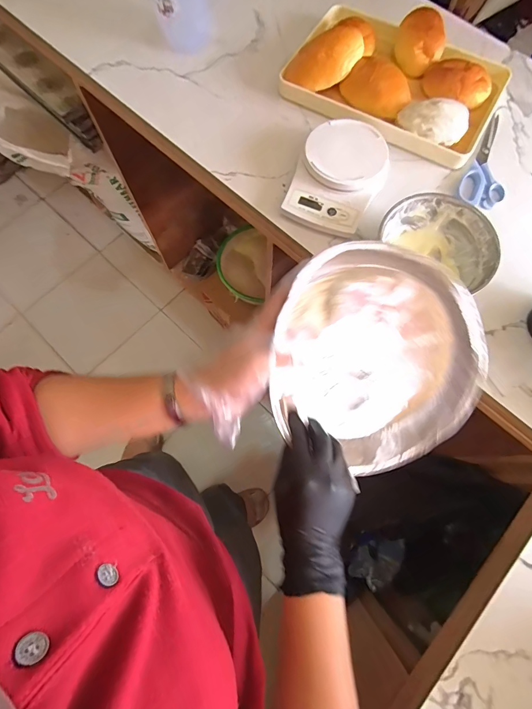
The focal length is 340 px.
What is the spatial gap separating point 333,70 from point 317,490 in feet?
2.087

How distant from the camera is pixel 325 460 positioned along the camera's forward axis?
12.24 inches

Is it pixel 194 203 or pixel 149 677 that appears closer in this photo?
pixel 149 677

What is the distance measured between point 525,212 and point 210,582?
677 millimetres

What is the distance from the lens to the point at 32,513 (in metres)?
0.188

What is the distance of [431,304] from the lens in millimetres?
338

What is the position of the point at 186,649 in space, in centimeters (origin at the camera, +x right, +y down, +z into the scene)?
(-4.7, 17.5, 19.5)

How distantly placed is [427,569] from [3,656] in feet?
2.556

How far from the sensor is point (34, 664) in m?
0.145

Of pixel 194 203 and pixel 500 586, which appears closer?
pixel 500 586

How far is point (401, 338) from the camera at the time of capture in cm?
35.9

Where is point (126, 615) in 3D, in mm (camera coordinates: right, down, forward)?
(-79, 148, 188)

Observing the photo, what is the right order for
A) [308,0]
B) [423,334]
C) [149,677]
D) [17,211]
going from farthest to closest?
[17,211] > [308,0] > [423,334] > [149,677]

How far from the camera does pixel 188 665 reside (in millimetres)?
190

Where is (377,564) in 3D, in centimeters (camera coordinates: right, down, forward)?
(25.7, 48.7, 76.9)

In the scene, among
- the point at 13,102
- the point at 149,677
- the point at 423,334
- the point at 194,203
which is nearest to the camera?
the point at 149,677

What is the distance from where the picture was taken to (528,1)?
1.610 meters

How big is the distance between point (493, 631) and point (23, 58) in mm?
1376

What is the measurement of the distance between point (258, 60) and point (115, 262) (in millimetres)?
1012

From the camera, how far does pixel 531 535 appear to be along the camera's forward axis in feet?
1.324

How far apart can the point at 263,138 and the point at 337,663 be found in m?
0.723

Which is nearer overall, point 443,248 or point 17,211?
point 443,248

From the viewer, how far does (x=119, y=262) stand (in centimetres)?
141.9
